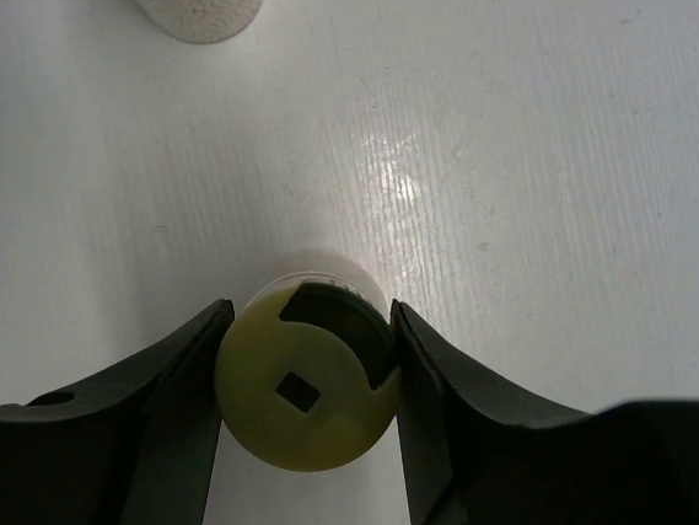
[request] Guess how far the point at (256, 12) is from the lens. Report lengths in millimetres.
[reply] 219 millimeters
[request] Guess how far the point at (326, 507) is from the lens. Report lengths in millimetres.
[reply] 229 millimeters
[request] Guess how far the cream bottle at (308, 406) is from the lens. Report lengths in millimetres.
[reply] 112 millimeters
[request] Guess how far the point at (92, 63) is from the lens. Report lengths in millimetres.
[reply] 217 millimeters
